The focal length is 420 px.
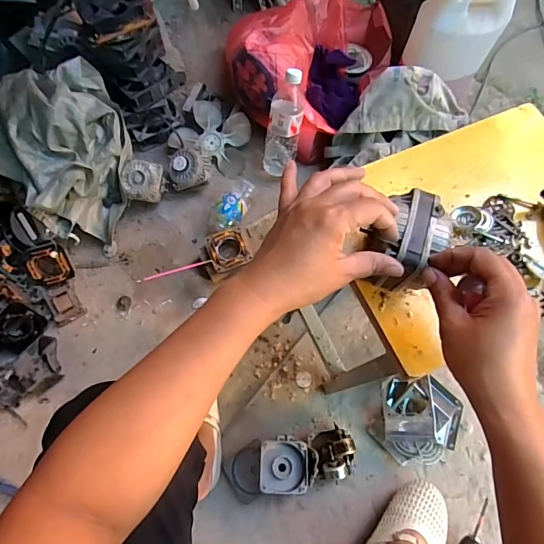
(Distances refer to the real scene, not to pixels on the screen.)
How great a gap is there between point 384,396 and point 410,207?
516mm

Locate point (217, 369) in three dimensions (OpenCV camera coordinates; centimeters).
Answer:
(-4.1, 7.2, 31.2)

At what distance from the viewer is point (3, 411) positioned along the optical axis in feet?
2.631

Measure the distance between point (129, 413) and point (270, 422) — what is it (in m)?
0.560

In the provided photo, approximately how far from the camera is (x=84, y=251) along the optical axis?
91.1cm

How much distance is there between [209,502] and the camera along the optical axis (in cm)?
76.5

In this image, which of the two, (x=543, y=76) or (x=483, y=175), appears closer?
(x=483, y=175)

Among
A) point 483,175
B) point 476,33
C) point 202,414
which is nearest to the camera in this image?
point 202,414

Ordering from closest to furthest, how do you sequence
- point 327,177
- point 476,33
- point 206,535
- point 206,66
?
point 327,177, point 206,535, point 476,33, point 206,66

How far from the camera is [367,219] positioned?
0.336 m

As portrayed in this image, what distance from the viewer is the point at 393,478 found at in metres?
0.796

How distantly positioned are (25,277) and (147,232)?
0.265m

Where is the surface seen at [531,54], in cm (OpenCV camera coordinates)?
(70.2, -58.7, 114.0)

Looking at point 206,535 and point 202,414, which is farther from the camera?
point 206,535

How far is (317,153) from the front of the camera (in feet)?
3.150

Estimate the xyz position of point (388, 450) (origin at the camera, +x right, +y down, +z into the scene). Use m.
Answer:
(0.216, 0.331, 0.781)

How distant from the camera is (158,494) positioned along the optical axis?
1.018ft

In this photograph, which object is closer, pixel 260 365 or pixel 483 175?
pixel 483 175

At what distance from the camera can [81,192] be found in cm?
79.3

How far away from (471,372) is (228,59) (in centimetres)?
90.4

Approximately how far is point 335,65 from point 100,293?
0.737 m

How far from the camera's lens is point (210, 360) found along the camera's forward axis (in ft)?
1.006

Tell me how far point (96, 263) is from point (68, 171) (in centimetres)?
22.8
